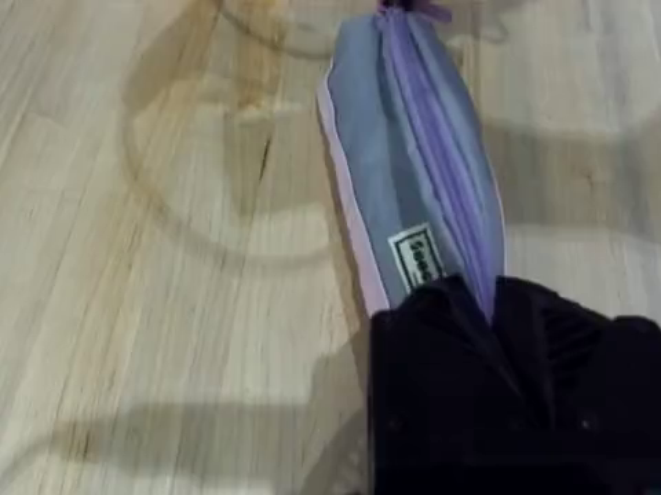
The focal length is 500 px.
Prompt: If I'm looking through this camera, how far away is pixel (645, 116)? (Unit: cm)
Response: 35.2

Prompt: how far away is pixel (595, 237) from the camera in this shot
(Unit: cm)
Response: 30.7

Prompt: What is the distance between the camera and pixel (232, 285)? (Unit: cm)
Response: 27.1

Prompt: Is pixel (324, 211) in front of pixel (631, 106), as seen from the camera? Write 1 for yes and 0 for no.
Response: 1

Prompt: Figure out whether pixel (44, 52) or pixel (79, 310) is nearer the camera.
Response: pixel (79, 310)

